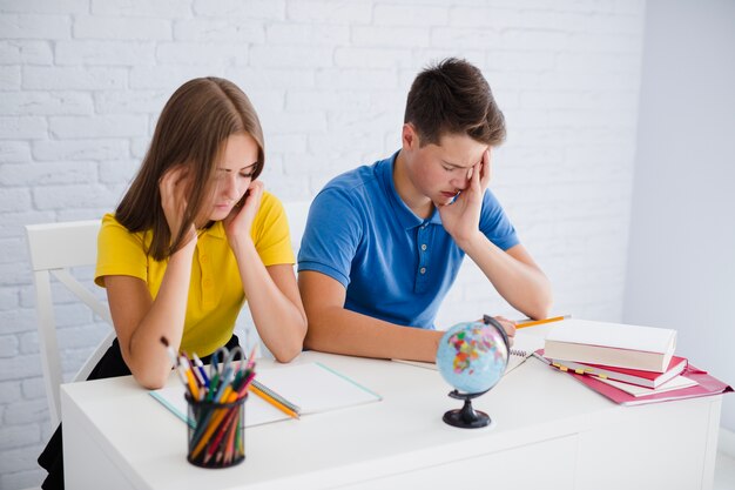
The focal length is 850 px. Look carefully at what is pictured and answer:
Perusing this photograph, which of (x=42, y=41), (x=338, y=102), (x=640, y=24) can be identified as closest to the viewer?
(x=42, y=41)

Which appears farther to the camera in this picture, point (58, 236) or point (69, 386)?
point (58, 236)

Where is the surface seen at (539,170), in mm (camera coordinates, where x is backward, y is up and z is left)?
(-3113, 273, -634)

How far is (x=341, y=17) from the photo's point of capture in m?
2.61

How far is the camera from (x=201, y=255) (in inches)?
65.0

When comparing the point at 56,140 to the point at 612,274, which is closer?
the point at 56,140

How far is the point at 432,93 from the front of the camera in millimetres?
1740

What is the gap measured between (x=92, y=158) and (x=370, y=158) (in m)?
0.88

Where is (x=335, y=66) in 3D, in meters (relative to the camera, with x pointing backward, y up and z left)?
(-2.63, 0.56, 0.10)

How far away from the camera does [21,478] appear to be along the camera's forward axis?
2369 mm

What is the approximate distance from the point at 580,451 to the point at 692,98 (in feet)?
6.80

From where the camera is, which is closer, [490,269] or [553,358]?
[553,358]

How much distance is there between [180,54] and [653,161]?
1.85m

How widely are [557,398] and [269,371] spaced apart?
1.57 ft

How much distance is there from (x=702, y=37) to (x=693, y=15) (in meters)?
0.09

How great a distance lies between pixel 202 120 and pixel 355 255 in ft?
1.47

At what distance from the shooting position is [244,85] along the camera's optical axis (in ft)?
8.16

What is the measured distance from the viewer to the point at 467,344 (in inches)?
47.0

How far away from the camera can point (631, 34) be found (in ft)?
10.6

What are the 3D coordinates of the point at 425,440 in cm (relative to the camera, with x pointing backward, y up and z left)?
(-117, -27, -8)

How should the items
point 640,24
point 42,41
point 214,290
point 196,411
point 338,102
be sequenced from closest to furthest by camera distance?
point 196,411 → point 214,290 → point 42,41 → point 338,102 → point 640,24

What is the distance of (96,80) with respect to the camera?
2266mm

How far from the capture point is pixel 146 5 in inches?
90.4
